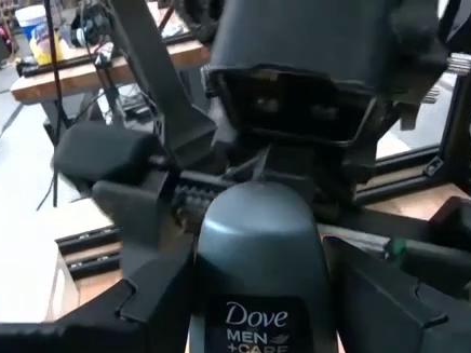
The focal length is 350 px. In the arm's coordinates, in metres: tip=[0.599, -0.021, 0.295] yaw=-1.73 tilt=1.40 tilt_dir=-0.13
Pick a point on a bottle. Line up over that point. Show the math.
Bottle: at (261, 334)
Where the gripper would land: (261, 258)
Offset right in the image: about -0.002 m
Offset up in the image: about -0.031 m
Image right, in the arm's axes = (cos(yaw), sin(yaw)) = (cos(-1.73), sin(-1.73)) = (-0.159, -0.987)
Image up, in the arm's axes = (-sin(yaw), cos(yaw)) = (0.987, -0.159)
Move = offset right * image right + offset up * image up = -0.002 * (-0.159, -0.987) + (-0.031) * (0.987, -0.159) = (-0.030, 0.007) m
Target = tip + move = (0.599, -0.021) + (-0.030, 0.007) = (0.569, -0.014) m
Length of the move = sqrt((-0.030)^2 + 0.007^2) = 0.031 m
Lined up before the move (within 0.02 m)? 0.031 >= 0.02, so no
